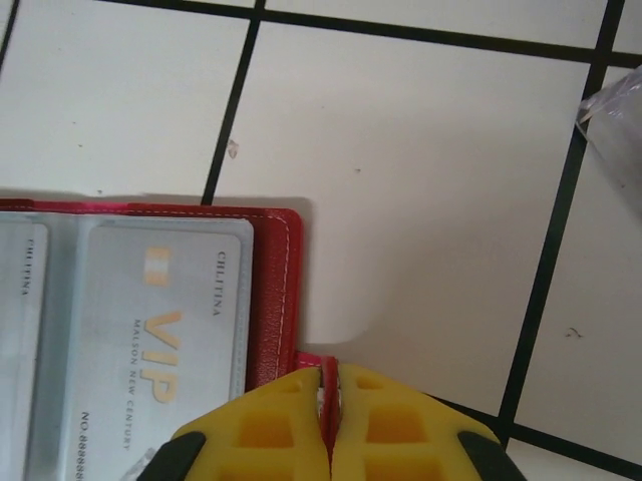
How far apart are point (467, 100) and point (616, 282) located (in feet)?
0.199

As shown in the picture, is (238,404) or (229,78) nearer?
(238,404)

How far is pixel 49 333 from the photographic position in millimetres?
124

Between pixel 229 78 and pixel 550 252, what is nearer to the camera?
pixel 550 252

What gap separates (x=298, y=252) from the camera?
115mm

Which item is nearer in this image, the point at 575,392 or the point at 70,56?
the point at 575,392

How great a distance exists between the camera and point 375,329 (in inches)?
4.40

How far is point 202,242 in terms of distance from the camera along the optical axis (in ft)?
0.376

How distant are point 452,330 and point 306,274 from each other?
4.4cm

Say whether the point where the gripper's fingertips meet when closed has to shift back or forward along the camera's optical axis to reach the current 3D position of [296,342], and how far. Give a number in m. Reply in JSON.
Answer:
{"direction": "forward", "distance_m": 0.023}

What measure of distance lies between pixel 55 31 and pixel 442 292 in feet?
0.537

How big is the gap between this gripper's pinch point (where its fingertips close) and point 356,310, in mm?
27

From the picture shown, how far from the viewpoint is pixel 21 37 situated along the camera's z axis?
14.8 cm

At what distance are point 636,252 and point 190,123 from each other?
5.21 inches

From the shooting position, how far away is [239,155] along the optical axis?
12.4 cm

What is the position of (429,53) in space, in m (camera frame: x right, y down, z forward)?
(0.031, -0.055, 0.113)

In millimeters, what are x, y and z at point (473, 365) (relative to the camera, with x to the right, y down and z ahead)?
(41, 32, 105)

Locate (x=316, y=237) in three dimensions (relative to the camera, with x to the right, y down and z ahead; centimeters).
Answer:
(-0.1, -0.2, 11.7)

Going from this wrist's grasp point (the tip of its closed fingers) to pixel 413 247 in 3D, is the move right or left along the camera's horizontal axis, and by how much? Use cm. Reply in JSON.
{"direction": "right", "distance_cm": 2.4}

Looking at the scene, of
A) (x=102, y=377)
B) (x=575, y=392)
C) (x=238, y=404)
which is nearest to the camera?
(x=238, y=404)

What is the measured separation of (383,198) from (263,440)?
0.230 ft

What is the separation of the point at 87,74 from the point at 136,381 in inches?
4.24

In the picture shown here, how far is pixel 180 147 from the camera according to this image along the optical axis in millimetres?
129

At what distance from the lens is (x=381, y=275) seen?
11.2 cm

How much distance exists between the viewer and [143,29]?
0.444 feet

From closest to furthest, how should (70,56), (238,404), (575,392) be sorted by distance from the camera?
1. (238,404)
2. (575,392)
3. (70,56)

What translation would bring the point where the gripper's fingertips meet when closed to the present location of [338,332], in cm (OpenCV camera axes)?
(0.3, -0.9, 2.1)
